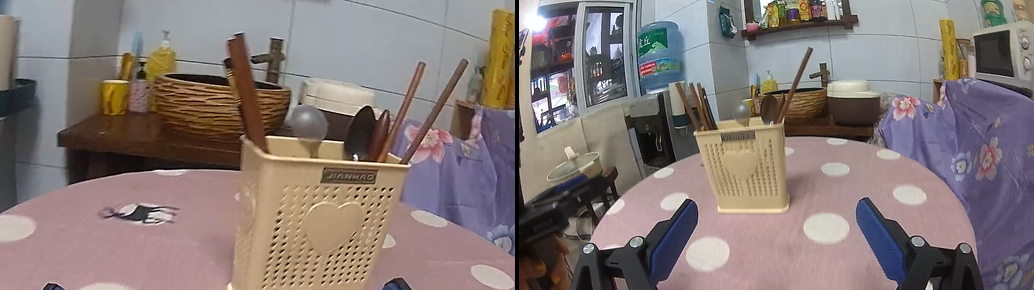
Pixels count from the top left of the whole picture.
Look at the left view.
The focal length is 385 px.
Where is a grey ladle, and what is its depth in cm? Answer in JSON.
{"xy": [309, 124], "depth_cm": 34.6}
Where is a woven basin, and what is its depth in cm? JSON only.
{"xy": [218, 104], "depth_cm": 89.2}
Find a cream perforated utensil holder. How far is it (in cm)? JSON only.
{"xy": [312, 231], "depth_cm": 30.4}
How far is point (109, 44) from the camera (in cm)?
116.2
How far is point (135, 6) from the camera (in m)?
1.219
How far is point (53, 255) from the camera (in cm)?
38.1
